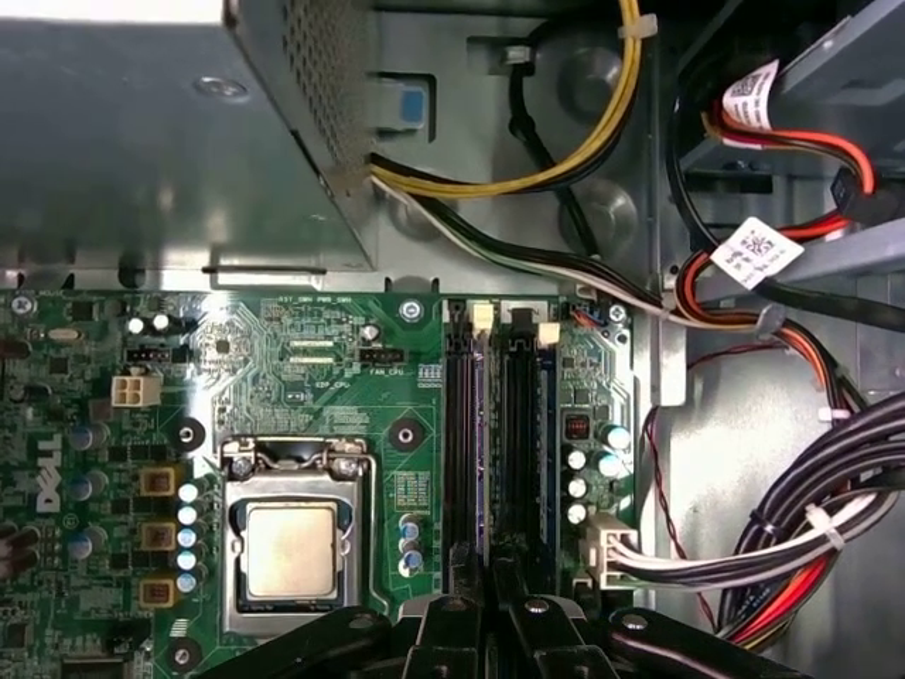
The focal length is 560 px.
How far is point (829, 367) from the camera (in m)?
0.166
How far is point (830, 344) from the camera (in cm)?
17.5
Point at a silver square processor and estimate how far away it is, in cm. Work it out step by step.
Pixel: (290, 536)
Endpoints: (290, 502), (290, 599)
Size in pixels = 599 - 502 = 97 px
True size ≈ 3.2 cm
Depth = focal length · true size / size in pixels = 560 · 3.2 / 97 = 18.5 cm
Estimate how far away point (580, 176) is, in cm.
16.3
